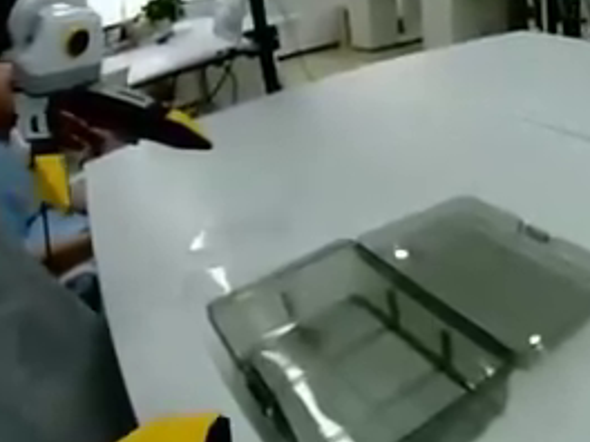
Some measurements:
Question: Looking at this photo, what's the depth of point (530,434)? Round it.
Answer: 21 cm

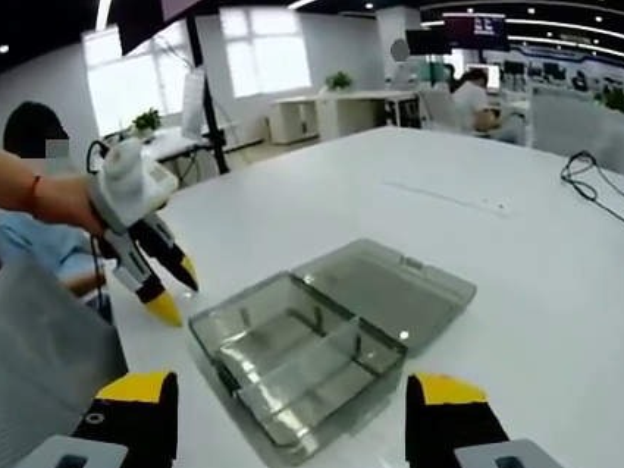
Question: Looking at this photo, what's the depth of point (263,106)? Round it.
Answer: 517 cm

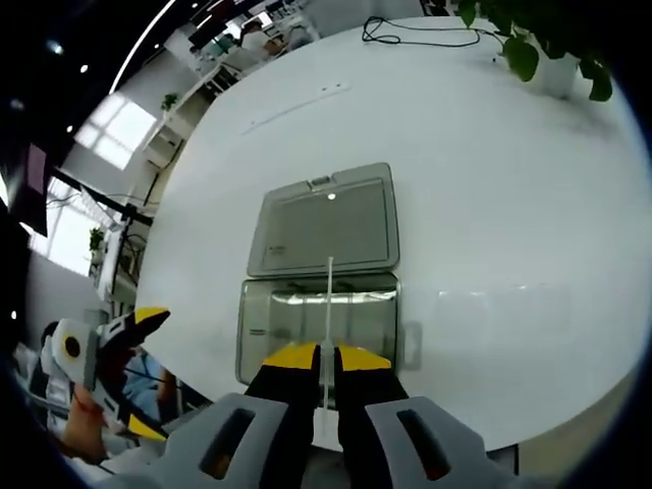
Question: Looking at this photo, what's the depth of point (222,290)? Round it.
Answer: 30 cm

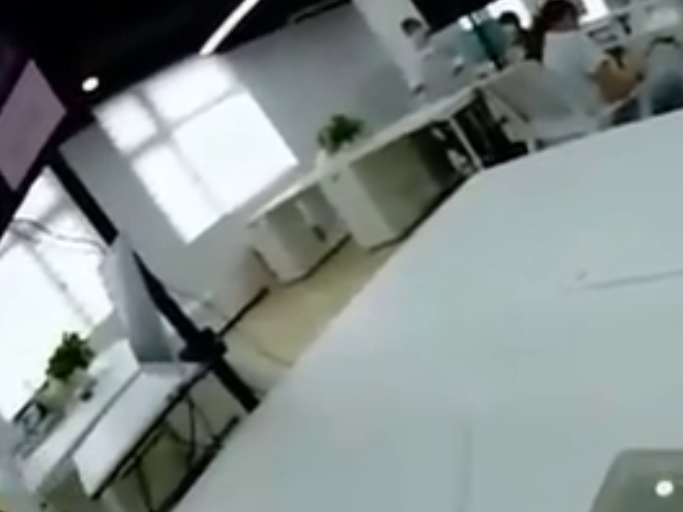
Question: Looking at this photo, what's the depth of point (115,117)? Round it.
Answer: 513 cm

